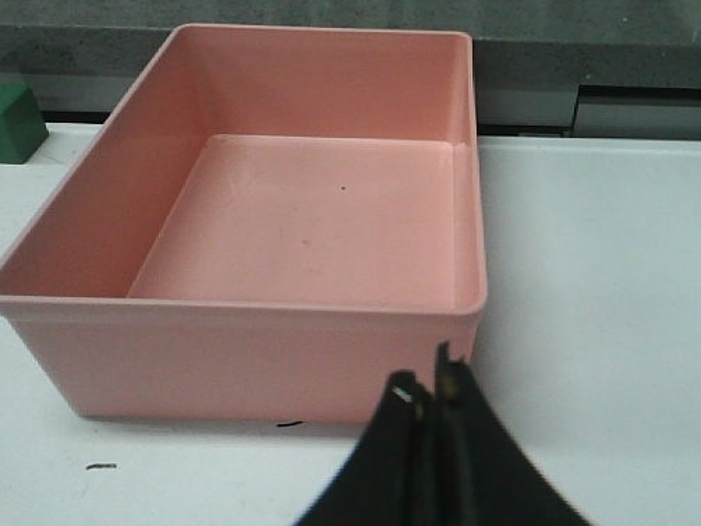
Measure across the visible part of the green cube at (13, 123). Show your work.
Physical size ≈ 6.5 cm
Opposite edges: (13, 84), (13, 162)
Apparent size = 162 - 84 = 78 px
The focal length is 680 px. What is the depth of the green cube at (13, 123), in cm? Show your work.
Depth = focal length · physical size / apparent size = 680 · 6.5 / 78 = 56.7 cm
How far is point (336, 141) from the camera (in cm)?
60.8
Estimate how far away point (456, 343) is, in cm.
33.0
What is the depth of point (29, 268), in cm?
35.3
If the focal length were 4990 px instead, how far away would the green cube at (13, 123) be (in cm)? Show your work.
Depth = focal length · physical size / apparent size = 4990 · 6.5 / 78 = 415.8 cm
